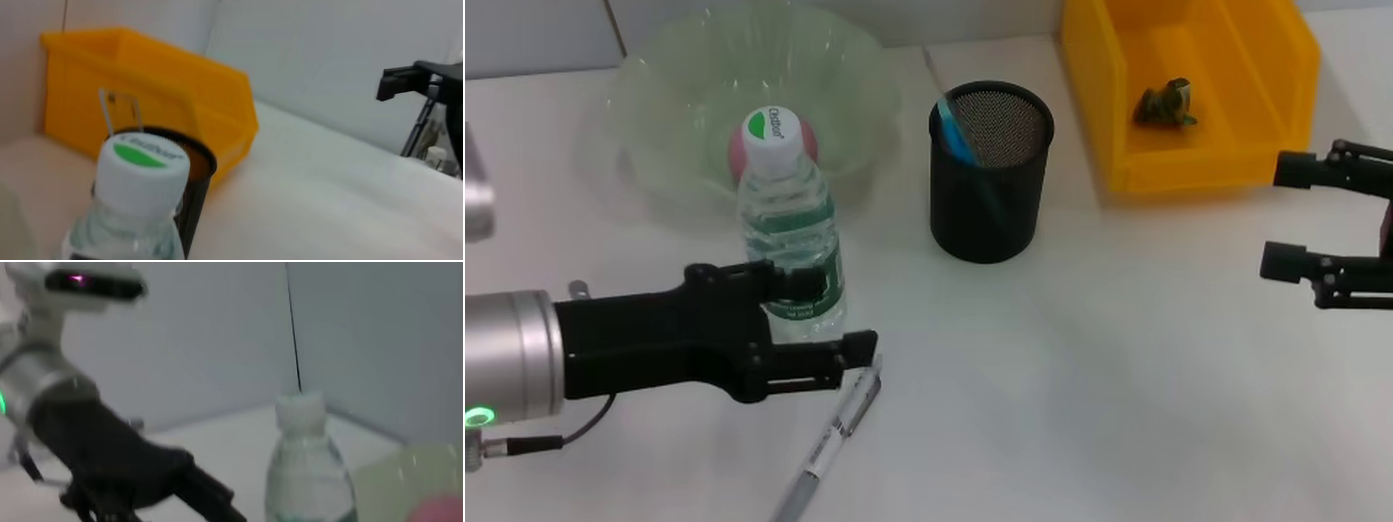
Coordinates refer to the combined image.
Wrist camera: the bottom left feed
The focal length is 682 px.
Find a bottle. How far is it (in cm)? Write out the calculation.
Pixel: (312, 515)
Edge pixels: (265, 499), (353, 491)
Span in the image = √((353 - 265)² + (499 - 491)²) = 88 px
Actual span ≈ 5.7 cm
Depth = focal length · actual span / span in the image = 682 · 5.7 / 88 = 44.2 cm
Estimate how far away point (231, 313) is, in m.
0.991
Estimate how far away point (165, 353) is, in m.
0.958
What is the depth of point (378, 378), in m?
0.841
